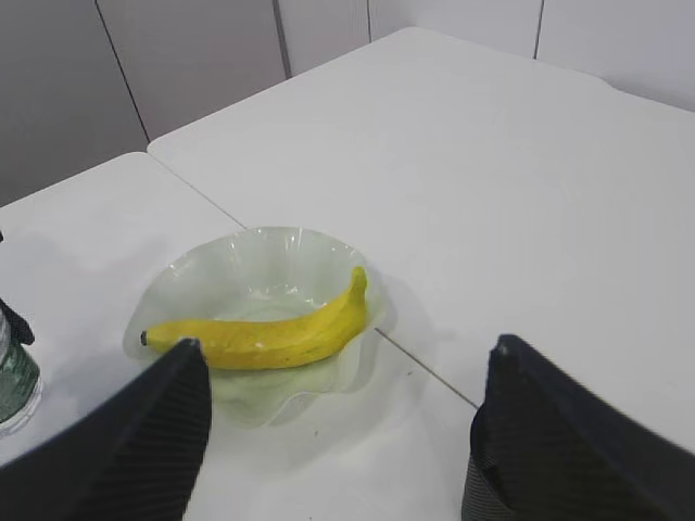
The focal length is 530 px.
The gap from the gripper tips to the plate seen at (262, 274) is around 43 centimeters.
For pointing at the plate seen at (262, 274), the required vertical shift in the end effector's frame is down.
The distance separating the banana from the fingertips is 33 centimeters.
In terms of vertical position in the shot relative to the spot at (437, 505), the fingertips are further up.
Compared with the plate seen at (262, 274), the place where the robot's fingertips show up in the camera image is lower.
